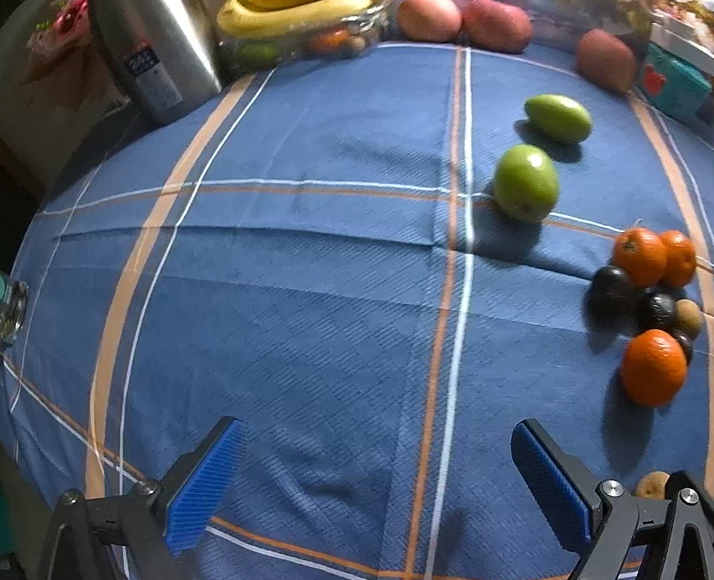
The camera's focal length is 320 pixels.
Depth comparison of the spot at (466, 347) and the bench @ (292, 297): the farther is the bench @ (292, 297).
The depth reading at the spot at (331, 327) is 16 cm.
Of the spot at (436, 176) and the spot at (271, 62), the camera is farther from the spot at (271, 62).
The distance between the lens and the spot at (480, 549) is 10 cm.
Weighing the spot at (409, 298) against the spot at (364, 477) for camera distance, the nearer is the spot at (364, 477).
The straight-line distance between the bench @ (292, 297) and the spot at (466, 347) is 9 cm.
